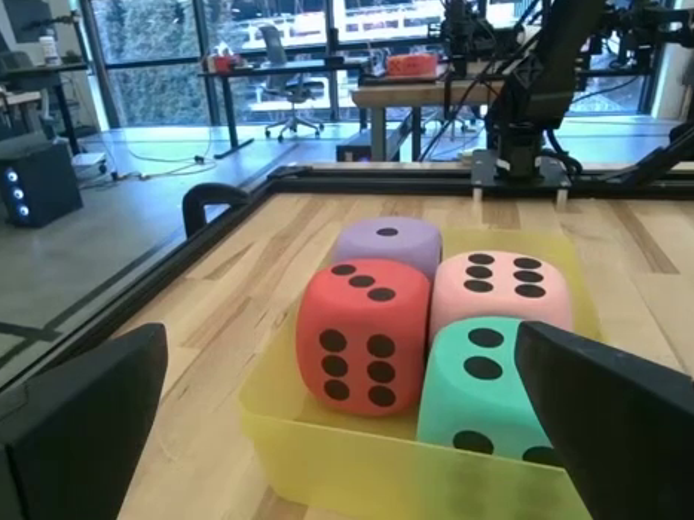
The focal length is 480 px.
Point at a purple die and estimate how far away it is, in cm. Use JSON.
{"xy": [393, 238], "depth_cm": 37.3}
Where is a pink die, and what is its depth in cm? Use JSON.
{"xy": [491, 283], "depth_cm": 29.7}
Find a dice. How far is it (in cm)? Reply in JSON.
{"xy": [366, 299], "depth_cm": 29.0}
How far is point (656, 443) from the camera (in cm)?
7.1
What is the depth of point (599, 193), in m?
0.633
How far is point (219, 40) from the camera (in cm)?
472.8
